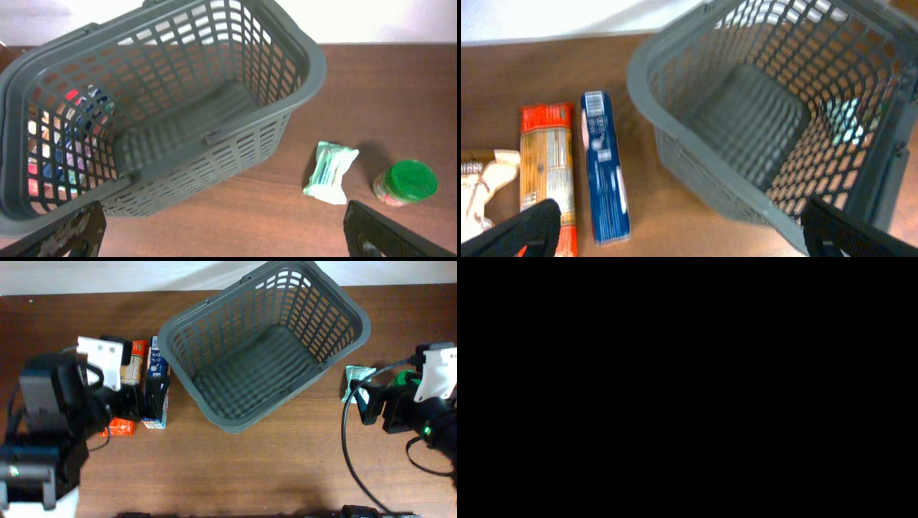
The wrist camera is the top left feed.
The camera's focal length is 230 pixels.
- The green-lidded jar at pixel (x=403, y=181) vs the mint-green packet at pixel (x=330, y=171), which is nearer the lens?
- Closer: the green-lidded jar
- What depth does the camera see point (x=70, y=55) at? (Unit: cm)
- 39.4 cm from the camera.
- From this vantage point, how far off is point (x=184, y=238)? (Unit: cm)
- Estimated at 47.3 cm.
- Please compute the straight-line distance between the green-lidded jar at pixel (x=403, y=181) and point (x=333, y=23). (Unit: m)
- I get 0.415 m.
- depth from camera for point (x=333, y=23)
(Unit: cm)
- Roughly 59.1 cm.
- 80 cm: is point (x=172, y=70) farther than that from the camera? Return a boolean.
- false
